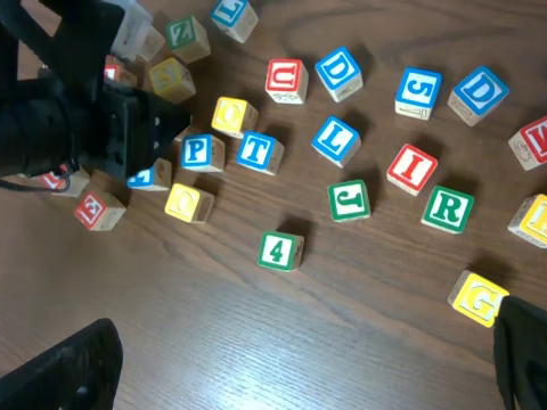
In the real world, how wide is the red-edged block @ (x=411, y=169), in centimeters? Something like 2.9 centimeters.
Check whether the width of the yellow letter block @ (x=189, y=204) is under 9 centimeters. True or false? True.
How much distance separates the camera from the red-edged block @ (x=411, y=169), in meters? Roughly 0.292 meters from the viewpoint.
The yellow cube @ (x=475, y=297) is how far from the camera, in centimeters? That's 27.1 centimeters.
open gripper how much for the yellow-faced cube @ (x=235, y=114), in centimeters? I'd say 4.0 centimeters.
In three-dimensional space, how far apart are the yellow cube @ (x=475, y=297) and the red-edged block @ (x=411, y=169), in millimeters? Best guess: 107 millimeters.
